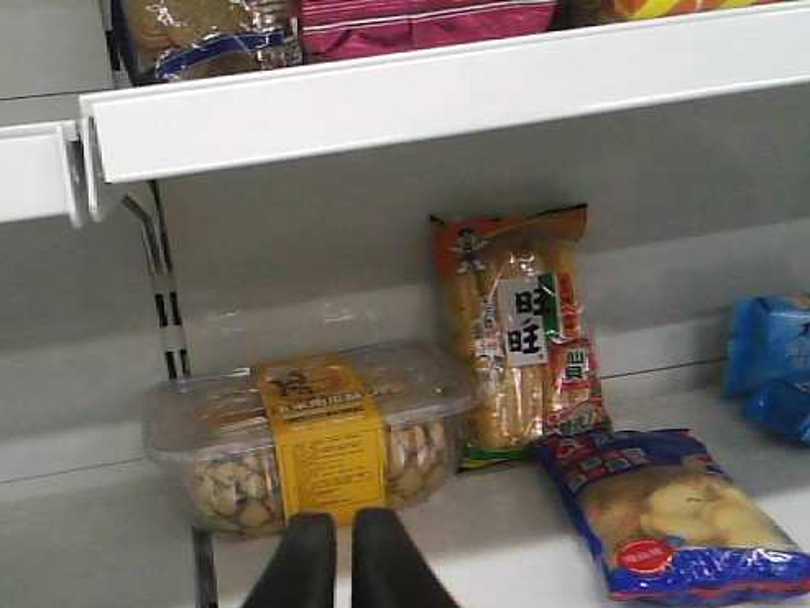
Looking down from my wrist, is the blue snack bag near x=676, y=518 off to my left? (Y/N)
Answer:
N.
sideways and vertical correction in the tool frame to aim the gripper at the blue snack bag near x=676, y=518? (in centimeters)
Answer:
Right 20.4 cm, then down 18.4 cm.
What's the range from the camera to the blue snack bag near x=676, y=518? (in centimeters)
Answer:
~48.5 cm.
